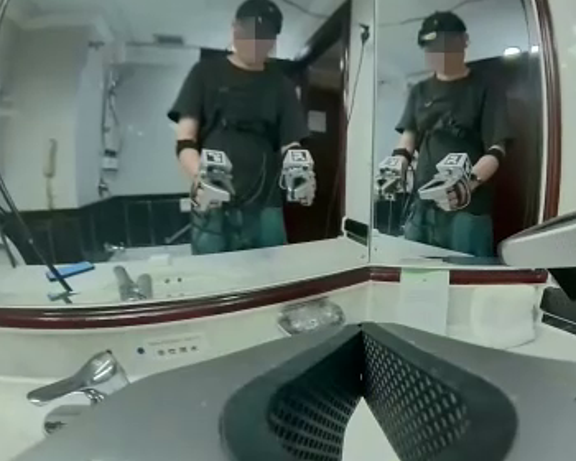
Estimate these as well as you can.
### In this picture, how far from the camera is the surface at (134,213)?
roughly 89.0 in

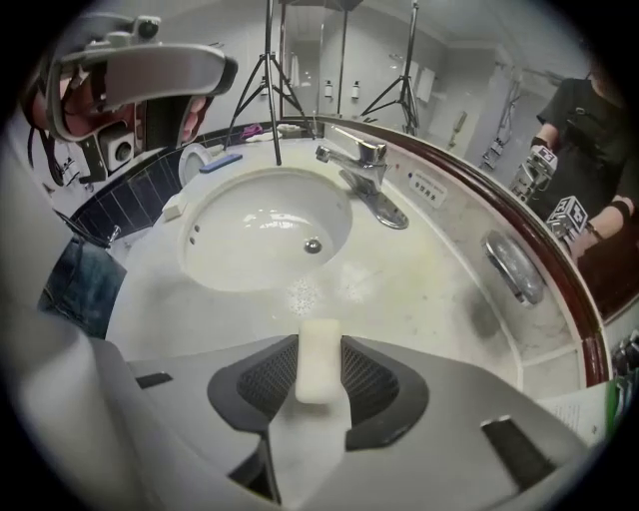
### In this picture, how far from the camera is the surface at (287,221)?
roughly 17.4 in

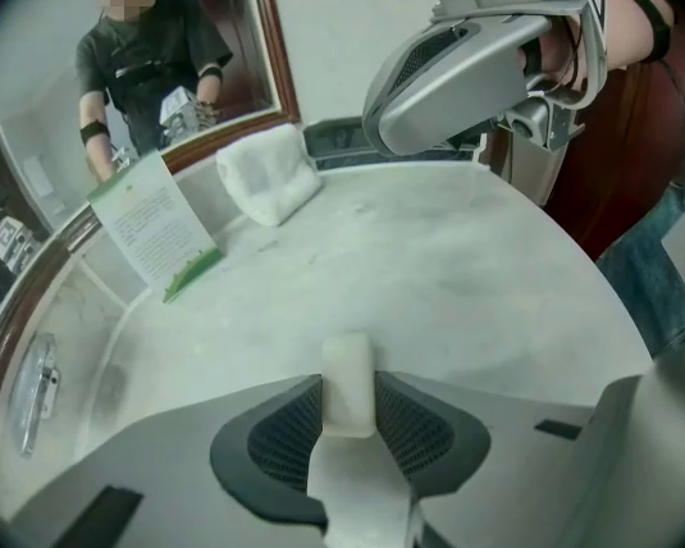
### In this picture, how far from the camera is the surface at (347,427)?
roughly 3.8 in

